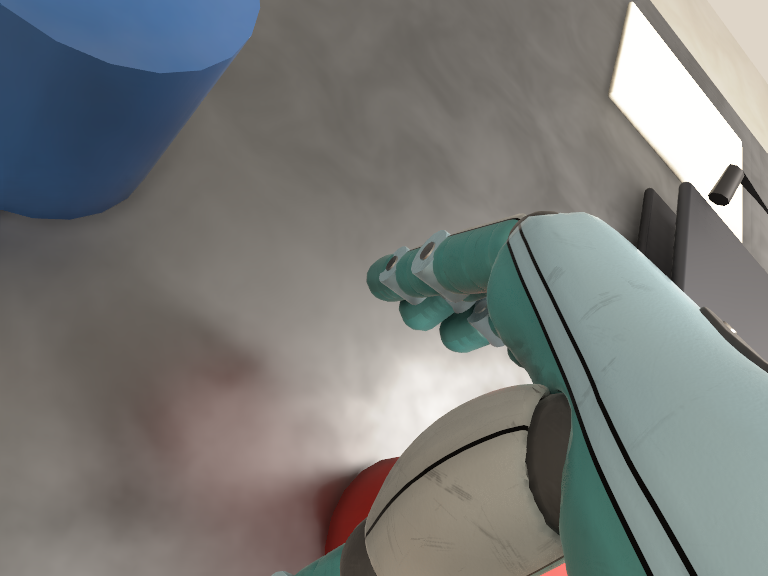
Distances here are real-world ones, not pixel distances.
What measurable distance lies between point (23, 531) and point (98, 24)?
141 millimetres

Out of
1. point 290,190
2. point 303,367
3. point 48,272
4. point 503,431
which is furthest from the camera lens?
point 290,190

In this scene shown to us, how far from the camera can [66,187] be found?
0.640ft

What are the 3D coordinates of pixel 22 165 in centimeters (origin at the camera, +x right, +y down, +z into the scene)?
(-10.4, -3.5, 18.2)

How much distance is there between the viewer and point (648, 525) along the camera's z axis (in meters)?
0.073

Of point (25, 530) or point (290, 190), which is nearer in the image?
point (25, 530)

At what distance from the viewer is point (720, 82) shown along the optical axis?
10.292 ft

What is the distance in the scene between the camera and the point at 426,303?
22.2 cm

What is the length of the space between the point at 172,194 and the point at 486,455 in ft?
0.616

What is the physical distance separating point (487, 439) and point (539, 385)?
0.014 meters

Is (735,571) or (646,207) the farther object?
(646,207)

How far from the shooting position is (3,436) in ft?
0.609

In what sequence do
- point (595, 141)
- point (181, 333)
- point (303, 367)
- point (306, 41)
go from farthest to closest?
point (595, 141) > point (306, 41) > point (303, 367) > point (181, 333)

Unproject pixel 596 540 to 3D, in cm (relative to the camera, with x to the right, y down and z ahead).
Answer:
(2.6, 3.1, 7.8)

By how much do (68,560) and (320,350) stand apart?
116mm

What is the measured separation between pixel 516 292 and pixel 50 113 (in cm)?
12.5

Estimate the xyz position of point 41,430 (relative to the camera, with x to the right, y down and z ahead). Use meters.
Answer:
(-0.104, 0.043, 0.192)

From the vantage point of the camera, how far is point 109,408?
20.6cm

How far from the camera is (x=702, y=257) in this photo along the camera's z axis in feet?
1.447

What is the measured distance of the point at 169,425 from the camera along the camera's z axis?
0.216m

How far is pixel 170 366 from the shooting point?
22.3 centimetres

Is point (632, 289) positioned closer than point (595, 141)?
Yes

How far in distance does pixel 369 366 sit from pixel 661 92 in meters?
0.445
